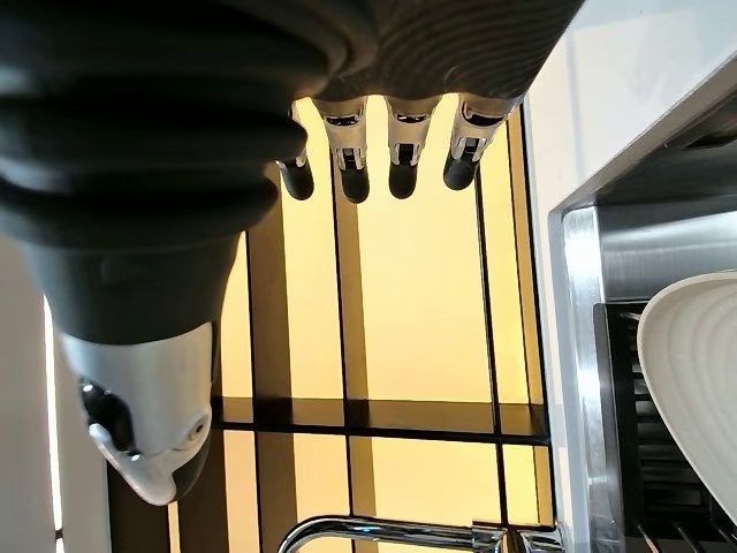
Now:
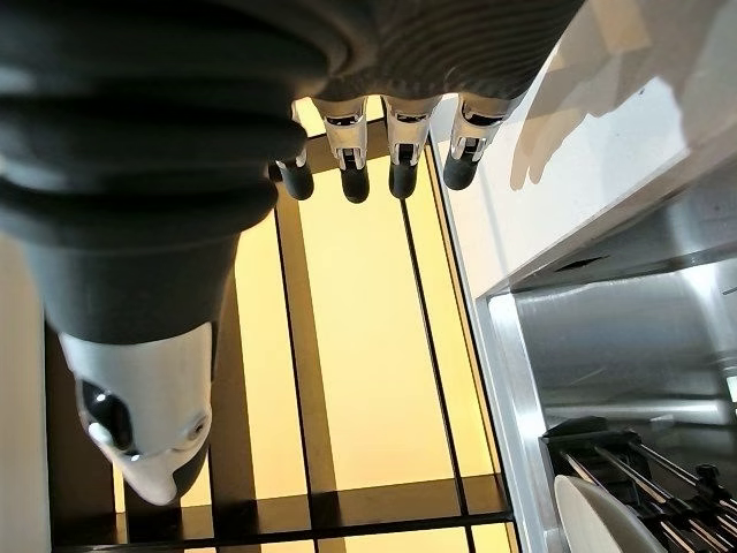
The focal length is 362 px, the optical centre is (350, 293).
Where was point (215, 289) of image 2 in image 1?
on the gripper
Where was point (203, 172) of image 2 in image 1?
on the gripper
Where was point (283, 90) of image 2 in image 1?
on the gripper
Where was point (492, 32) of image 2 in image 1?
on the gripper
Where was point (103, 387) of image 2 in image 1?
on the gripper
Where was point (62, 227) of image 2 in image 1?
on the gripper
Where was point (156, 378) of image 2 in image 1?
on the gripper
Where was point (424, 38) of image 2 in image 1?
on the gripper
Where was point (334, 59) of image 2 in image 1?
on the gripper
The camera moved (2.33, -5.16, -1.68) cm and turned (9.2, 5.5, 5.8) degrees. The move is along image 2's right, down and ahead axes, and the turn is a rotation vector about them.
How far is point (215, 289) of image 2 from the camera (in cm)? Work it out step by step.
In image 1: it moves with the camera, so can't triangulate
Estimated depth: about 6.4 cm
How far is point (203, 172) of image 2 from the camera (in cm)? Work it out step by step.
In image 1: it moves with the camera, so can't triangulate
Estimated depth: about 5.1 cm
